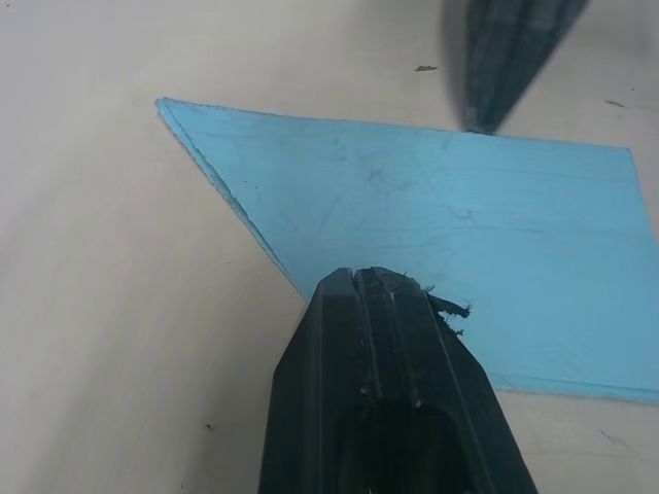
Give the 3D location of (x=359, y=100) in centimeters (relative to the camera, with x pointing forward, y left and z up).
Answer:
(12.4, -0.9, 4.5)

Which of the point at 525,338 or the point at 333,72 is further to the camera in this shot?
the point at 333,72

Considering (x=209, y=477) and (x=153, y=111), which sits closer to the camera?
(x=209, y=477)

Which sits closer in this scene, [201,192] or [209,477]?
[209,477]

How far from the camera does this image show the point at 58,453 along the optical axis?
3.12 inches

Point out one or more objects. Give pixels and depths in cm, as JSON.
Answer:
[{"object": "paper", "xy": [444, 196], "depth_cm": 11.0}]

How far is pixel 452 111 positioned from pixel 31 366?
12.8cm

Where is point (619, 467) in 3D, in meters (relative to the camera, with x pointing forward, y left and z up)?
(0.080, -0.058, -0.044)

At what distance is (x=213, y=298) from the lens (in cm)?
9.5

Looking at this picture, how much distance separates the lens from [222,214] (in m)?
0.106

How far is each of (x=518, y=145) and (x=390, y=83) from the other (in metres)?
0.043

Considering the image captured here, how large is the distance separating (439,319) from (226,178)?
0.069 m

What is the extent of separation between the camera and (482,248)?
10.2 cm

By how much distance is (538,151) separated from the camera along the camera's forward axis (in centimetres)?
11.7

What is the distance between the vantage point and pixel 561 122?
0.400 feet

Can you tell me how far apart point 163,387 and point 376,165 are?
7.7cm

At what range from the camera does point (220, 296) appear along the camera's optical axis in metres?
0.096

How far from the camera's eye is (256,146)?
0.115m
